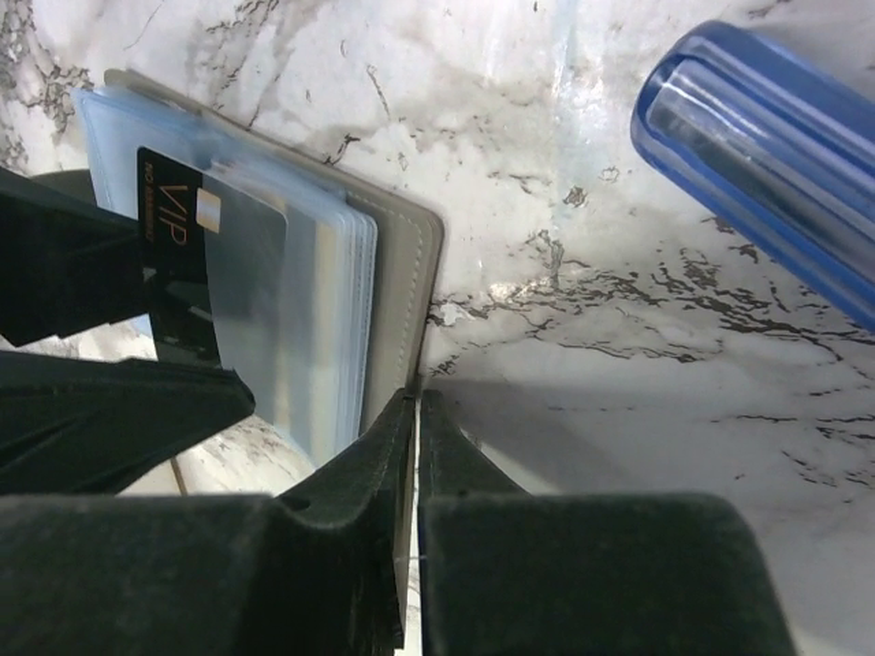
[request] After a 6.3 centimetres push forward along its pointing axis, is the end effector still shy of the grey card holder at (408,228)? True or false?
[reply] false
